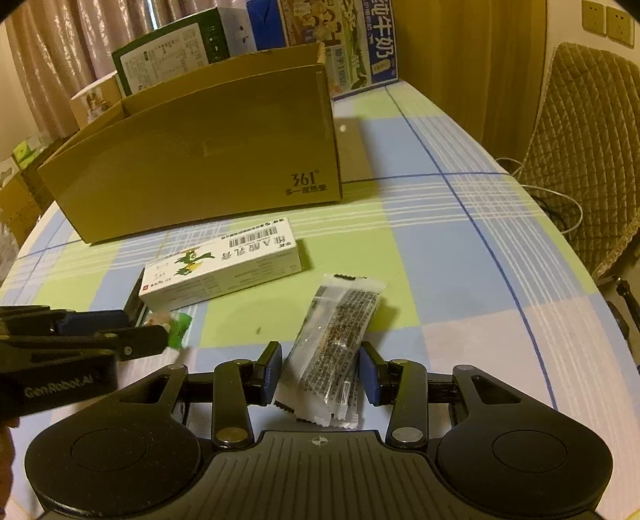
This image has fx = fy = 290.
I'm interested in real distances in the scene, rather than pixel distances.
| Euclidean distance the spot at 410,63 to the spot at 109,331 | 0.751 meters |
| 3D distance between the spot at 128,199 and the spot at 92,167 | 0.055 meters |
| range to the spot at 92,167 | 0.224 meters |
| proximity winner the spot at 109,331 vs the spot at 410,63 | the spot at 109,331 |
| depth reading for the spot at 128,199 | 0.261 meters |
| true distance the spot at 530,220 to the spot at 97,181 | 0.434 meters |
